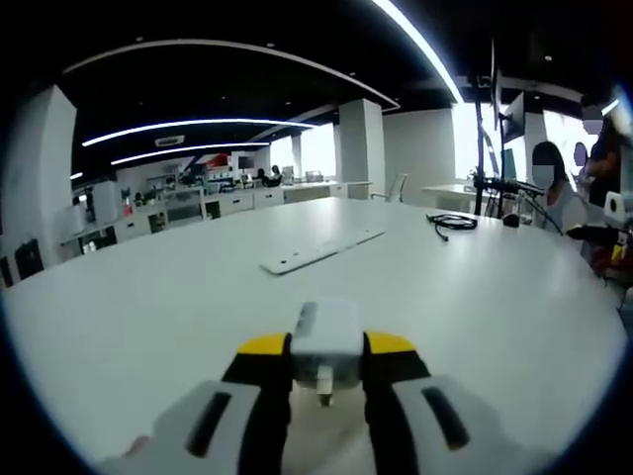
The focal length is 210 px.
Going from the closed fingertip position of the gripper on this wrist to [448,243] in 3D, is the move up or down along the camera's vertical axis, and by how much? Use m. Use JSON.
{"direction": "up", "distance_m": 0.037}

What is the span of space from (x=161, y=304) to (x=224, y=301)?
0.10 metres

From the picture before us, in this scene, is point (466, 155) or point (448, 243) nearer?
point (448, 243)

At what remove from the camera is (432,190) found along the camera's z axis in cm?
202.0

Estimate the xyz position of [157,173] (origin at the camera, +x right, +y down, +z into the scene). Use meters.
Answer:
(-5.517, -2.150, 5.204)

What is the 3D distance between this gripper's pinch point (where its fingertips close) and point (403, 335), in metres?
0.10

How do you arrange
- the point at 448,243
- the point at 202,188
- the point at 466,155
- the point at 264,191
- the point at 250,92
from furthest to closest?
the point at 466,155 → the point at 250,92 → the point at 264,191 → the point at 202,188 → the point at 448,243

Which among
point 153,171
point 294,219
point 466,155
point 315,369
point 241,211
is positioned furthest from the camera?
point 153,171

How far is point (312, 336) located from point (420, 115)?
568.6cm

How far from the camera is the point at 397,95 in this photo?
371.0 centimetres

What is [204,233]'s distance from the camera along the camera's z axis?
0.56 meters

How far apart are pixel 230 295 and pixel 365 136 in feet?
14.81

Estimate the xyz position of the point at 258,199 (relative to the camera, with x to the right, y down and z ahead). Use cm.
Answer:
(-71.4, -43.4, 228.9)

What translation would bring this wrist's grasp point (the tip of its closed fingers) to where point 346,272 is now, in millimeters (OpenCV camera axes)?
(39, 0, 173)

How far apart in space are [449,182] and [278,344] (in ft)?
17.13

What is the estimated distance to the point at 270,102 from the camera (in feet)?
12.75

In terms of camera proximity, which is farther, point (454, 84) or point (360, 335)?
point (454, 84)

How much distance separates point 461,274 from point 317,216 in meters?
0.50

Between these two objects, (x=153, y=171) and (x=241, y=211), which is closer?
(x=241, y=211)

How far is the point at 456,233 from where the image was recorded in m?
0.44

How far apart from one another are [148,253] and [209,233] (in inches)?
7.94

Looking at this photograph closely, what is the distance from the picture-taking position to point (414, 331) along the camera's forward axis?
0.553ft

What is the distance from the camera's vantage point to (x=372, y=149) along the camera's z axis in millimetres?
4205

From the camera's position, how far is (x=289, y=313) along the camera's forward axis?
0.21 m

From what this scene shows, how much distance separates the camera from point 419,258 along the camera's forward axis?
1.054 feet

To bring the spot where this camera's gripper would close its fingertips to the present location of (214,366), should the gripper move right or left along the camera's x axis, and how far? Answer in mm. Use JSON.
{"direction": "left", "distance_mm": 87}

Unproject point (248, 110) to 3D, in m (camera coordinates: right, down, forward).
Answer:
(-1.733, -3.040, 4.117)
